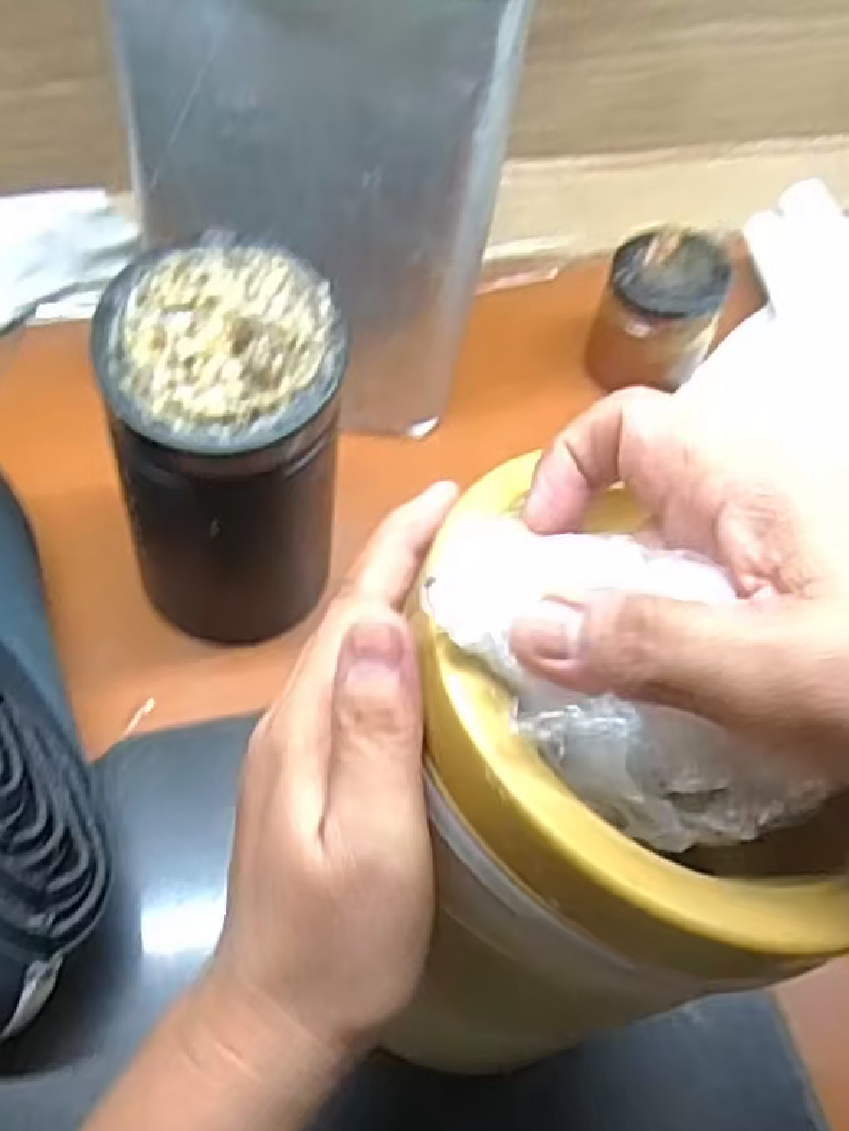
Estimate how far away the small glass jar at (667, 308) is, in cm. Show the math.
Edge pixels: (666, 225), (666, 391)
Physical span: about 8.9 cm
Span in pixels = 391 - 225 = 166 px
Focal length: about 1010 px
Depth = focal length * physical span / span in pixels = 1010 * 8.9 / 166 = 54.2 cm
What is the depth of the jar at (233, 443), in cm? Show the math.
Edge pixels: (198, 242), (276, 639)
Physical span: about 17.2 cm
Span in pixels = sqrt((276 - 198)^2 + (639 - 242)^2) = 405 px
Depth = focal length * physical span / span in pixels = 1010 * 17.2 / 405 = 42.9 cm
